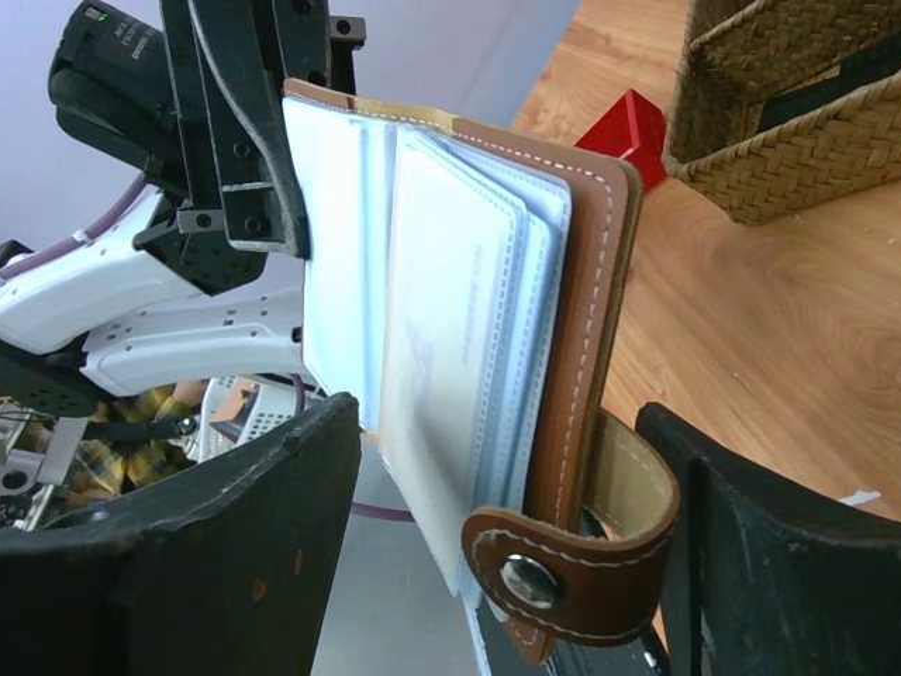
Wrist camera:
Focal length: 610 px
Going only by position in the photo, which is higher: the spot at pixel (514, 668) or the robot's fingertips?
the robot's fingertips
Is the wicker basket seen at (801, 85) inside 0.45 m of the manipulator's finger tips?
yes
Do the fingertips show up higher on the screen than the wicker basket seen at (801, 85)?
no
